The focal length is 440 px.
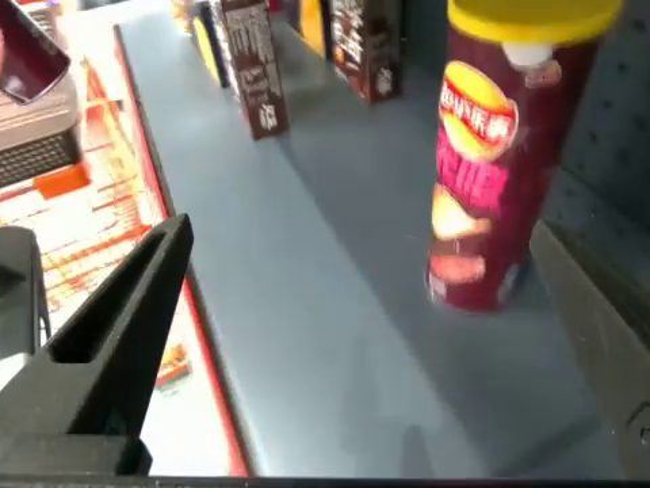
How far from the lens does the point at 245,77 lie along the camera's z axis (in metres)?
0.435

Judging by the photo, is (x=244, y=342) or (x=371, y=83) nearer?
(x=244, y=342)

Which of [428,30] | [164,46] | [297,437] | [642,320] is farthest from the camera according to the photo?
[164,46]

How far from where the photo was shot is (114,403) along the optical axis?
79 mm

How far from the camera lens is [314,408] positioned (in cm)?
29.9

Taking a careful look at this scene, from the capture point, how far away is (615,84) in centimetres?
27.3

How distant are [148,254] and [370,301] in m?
0.263

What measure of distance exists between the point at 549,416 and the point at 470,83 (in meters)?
0.212

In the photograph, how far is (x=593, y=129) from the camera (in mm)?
300

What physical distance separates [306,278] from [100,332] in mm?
289

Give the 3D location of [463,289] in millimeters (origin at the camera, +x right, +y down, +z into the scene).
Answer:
(95, 31, 304)

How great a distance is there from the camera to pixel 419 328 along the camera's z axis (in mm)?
331

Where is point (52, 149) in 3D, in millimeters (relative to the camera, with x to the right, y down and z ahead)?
(-409, -141, 676)

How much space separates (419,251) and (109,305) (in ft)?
1.035

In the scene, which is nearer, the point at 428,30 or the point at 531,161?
the point at 531,161

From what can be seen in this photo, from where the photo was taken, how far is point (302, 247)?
398 mm

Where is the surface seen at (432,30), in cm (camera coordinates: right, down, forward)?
(10.4, -20.6, 42.8)

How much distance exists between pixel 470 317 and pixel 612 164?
0.142m

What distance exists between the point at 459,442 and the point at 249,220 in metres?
0.263

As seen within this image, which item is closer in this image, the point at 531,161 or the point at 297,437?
the point at 531,161

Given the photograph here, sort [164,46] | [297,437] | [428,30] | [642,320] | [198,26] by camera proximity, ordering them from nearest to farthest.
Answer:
[642,320] < [297,437] < [428,30] < [198,26] < [164,46]

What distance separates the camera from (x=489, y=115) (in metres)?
0.208

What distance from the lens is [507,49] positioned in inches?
7.21
